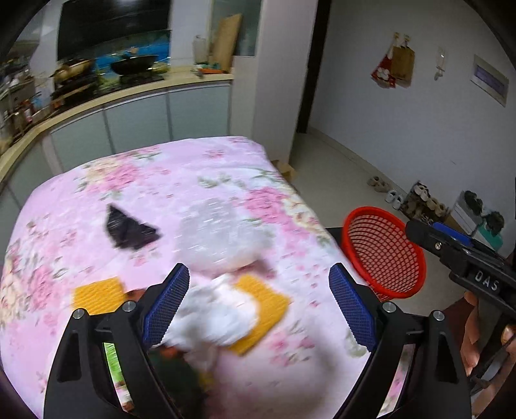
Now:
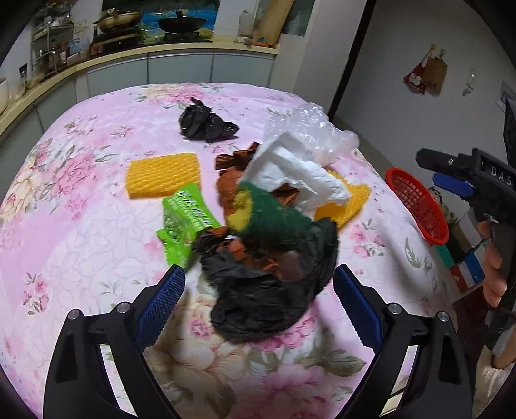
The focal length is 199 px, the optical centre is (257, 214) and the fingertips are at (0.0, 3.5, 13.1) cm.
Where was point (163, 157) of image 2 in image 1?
[94, 283]
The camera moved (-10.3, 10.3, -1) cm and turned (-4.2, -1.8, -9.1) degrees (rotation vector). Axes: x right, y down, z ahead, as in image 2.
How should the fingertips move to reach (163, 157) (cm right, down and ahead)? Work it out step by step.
Same point in image 1: (94, 283)
Lens distortion: too large to triangulate
Depth: about 19.2 cm
Right of the camera: about -10.2 cm
Down from the camera: about -6.2 cm
From the fingertips = (right, down, depth) - fingertips = (-10.2, -6.2, 19.2) - (0.0, 3.5, 13.1) = (-10.2, -9.7, 6.1) cm
Would closing now pinch that exact spot? no
